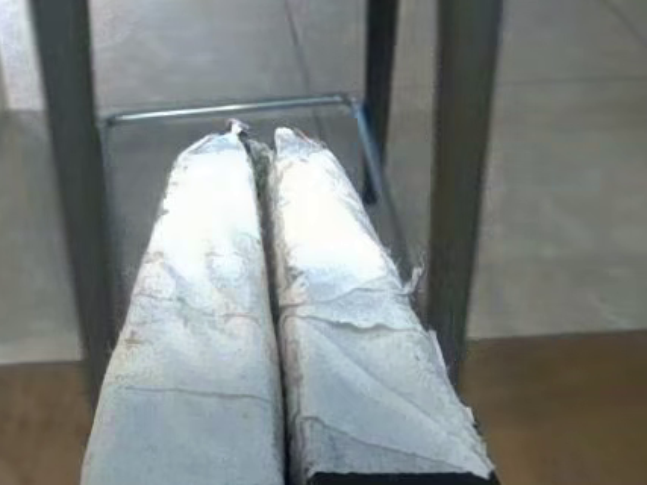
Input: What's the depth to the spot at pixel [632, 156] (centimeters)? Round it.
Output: 153 centimeters
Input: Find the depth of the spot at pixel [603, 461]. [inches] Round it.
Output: 42 inches
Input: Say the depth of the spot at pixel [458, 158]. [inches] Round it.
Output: 35 inches
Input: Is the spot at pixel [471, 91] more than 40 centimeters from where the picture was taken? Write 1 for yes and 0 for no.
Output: 1
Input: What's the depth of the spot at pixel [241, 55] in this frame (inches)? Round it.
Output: 70 inches
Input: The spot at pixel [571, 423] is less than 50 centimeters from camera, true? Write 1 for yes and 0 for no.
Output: 0
